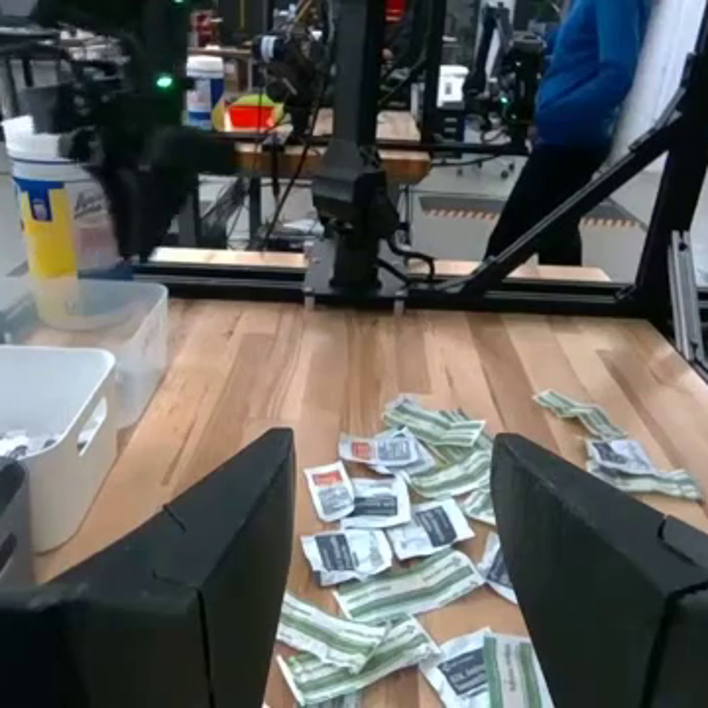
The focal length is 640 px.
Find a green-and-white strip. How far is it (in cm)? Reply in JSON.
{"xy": [408, 590], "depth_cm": 38.7}
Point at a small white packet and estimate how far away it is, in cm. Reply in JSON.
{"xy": [437, 528], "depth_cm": 43.5}
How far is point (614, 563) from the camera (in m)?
0.069
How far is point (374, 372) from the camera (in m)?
0.634
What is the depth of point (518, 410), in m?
0.579
